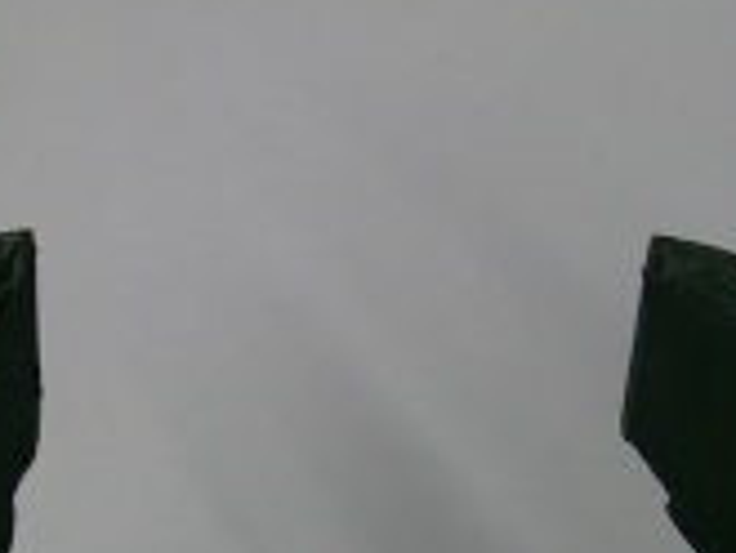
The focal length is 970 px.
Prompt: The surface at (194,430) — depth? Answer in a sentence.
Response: I'd say 217 mm.

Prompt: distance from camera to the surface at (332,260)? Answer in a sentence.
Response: The camera is 241 mm from the surface at (332,260).

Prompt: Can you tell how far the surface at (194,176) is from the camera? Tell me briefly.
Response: Depth: 260 mm.

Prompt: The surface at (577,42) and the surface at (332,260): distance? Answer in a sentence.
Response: They're about 98 mm apart.

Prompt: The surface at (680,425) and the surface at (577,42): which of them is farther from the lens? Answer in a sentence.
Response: The farther one is the surface at (577,42).

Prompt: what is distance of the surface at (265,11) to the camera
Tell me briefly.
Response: Maybe 298 mm.

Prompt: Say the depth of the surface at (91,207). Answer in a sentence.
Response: I'd say 257 mm.

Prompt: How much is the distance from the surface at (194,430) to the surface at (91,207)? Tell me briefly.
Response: Around 76 mm.

